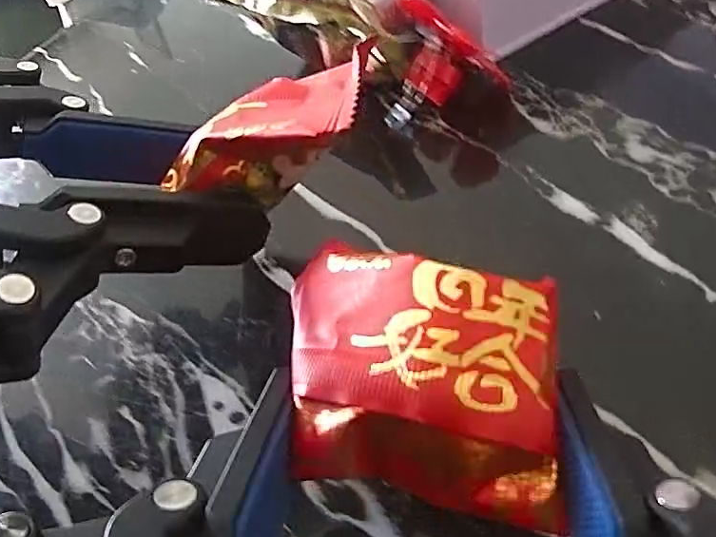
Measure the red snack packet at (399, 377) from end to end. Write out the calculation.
Physical size: about 4.9 cm
Endpoints: (292, 358), (554, 406)
Size in the image = sqrt((554 - 292)^2 + (406 - 358)^2) = 266 px
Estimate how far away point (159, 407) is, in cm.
15.7
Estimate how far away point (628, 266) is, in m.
0.172
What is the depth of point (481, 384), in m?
0.094
